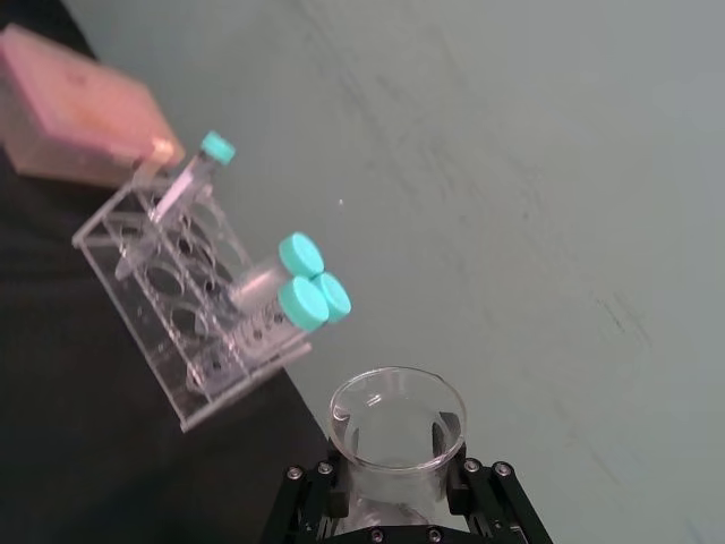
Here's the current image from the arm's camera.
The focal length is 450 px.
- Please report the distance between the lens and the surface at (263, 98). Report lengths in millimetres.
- about 725mm
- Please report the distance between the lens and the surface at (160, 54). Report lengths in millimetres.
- about 789mm
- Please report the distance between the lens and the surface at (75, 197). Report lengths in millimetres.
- about 330mm
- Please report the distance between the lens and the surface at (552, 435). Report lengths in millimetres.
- about 621mm
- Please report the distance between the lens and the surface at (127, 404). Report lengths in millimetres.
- about 277mm
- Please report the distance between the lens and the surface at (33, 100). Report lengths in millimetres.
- about 293mm
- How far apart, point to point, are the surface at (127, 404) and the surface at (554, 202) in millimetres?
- about 542mm
